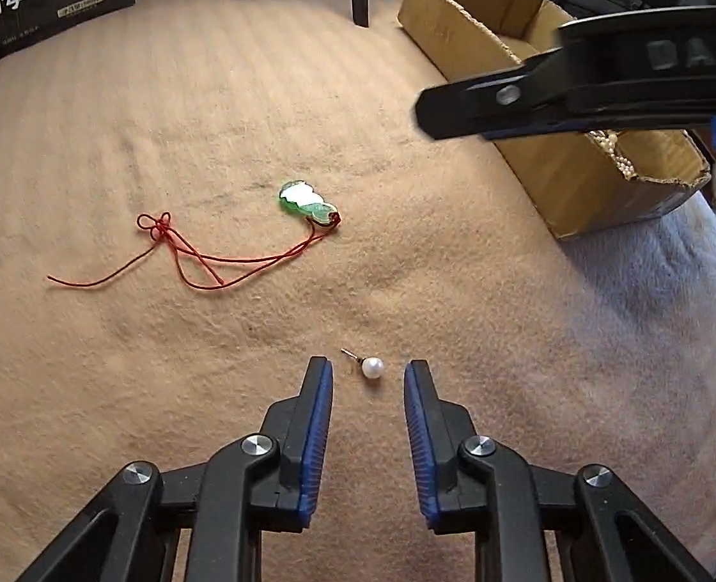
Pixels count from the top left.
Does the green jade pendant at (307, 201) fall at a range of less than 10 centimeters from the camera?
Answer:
No
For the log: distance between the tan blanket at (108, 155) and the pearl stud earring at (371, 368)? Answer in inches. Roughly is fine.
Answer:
Measured in 3D, the distance from the tan blanket at (108, 155) to the pearl stud earring at (371, 368) is 7 inches.
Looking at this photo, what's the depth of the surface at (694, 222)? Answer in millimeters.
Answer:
The distance from the camera to the surface at (694, 222) is 277 millimeters.
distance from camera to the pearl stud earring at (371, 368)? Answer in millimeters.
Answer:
The range from the camera to the pearl stud earring at (371, 368) is 153 millimeters.
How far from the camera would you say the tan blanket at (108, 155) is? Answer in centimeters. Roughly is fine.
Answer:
Along the camera's viewing axis, the tan blanket at (108, 155) is 17 centimeters out.
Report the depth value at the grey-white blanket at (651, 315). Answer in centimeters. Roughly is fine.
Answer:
The depth of the grey-white blanket at (651, 315) is 20 centimeters.
